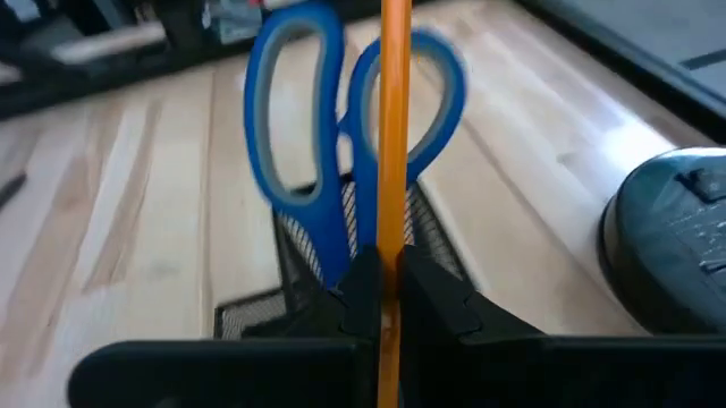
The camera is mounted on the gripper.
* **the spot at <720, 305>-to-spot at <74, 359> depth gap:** 0.062 metres.
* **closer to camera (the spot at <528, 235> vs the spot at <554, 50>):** The spot at <528, 235>.
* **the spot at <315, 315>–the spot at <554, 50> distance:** 0.373 metres.
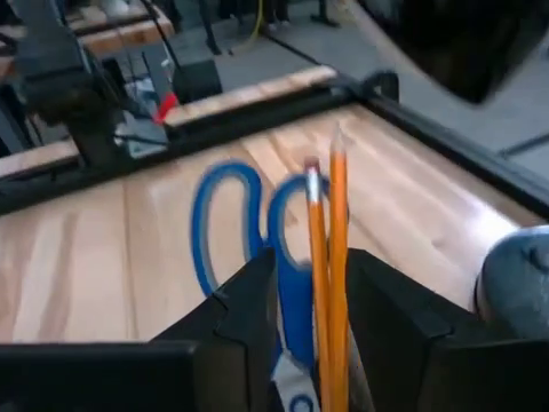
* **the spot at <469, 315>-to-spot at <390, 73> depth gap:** 0.473 metres.
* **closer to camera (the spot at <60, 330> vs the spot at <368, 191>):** The spot at <60, 330>.
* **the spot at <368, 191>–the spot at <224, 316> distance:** 0.337 metres.
